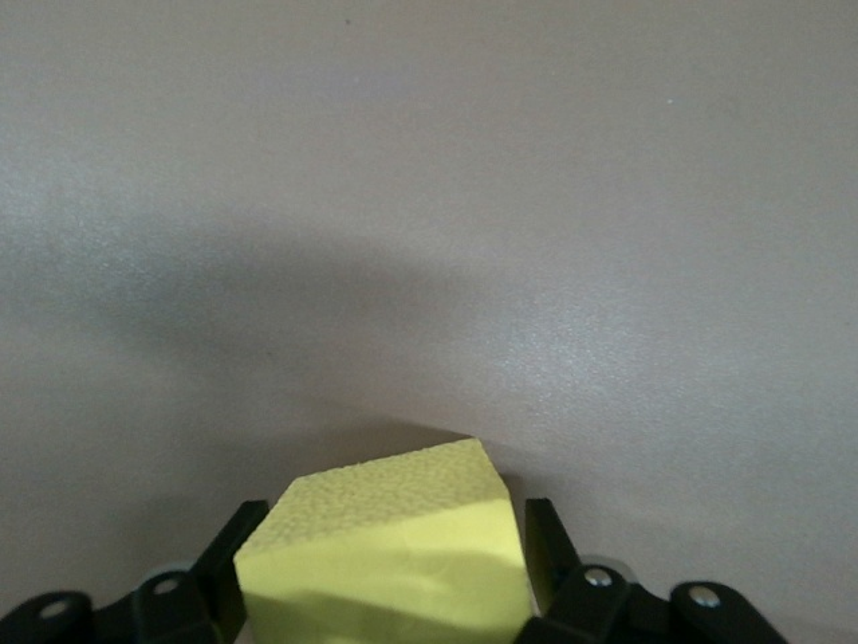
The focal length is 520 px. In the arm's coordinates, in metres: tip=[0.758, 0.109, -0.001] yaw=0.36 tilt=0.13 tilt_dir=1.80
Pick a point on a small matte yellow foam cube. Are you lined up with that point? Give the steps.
Small matte yellow foam cube: at (397, 549)
Spot straight below the gripper: (398, 513)
Offset right in the picture ≈ 0.002 m
Offset up in the picture ≈ 0.012 m (measured parallel to the ground, though from here the point appears below the landing spot)
Picture right, in the arm's axes = (cos(yaw), sin(yaw)) = (cos(0.36), sin(0.36)) = (0.936, 0.352)
Picture up, in the arm's axes = (-sin(yaw), cos(yaw)) = (-0.352, 0.936)
Move = offset right × picture right + offset up × picture up = 0.002 × (0.936, 0.352) + 0.012 × (-0.352, 0.936) = (-0.002, 0.012) m
Target = tip + move = (0.758, 0.109) + (-0.002, 0.012) = (0.756, 0.121) m
Distance to move = √((-0.002)² + 0.012²) = 0.012 m
Lined up (within 0.02 m)? 0.012 < 0.02, so yes
